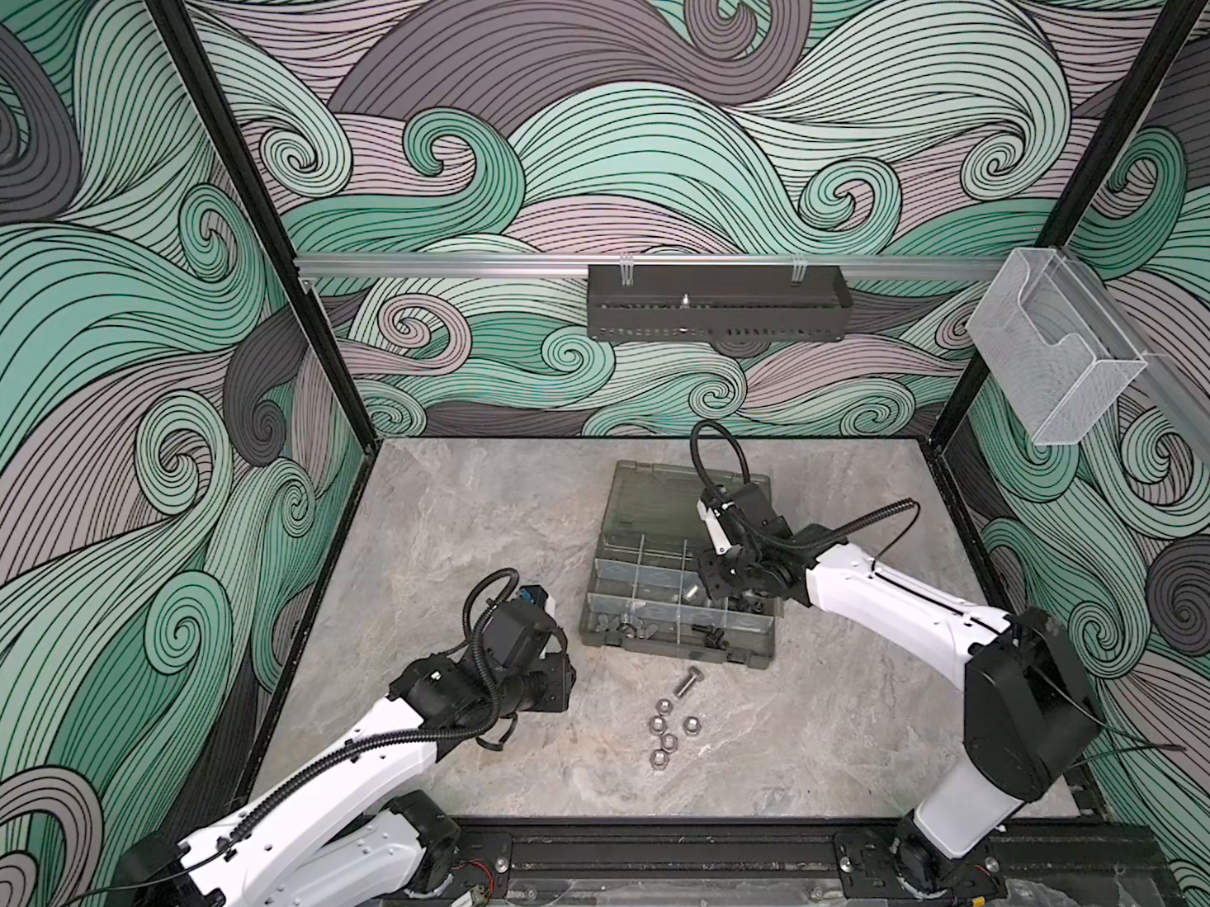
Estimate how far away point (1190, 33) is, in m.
0.722
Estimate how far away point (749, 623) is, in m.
0.946
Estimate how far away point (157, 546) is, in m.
0.722
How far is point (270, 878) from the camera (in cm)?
43.0
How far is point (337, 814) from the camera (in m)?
0.472
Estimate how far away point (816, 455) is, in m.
1.214
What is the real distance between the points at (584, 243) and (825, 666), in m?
0.769
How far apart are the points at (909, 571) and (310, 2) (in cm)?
118.0
